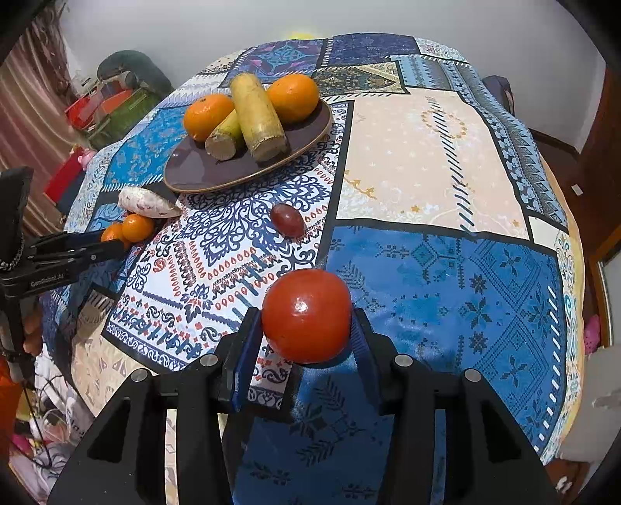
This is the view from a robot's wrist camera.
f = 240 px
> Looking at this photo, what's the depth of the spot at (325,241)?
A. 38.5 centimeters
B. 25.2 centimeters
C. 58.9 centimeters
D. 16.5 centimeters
D
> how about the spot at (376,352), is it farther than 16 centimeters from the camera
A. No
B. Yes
A
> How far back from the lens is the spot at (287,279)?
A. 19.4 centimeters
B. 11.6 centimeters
B
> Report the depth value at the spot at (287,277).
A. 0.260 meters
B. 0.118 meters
B
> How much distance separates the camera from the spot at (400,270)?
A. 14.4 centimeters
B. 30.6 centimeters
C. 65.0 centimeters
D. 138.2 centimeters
A
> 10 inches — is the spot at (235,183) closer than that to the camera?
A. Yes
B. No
A
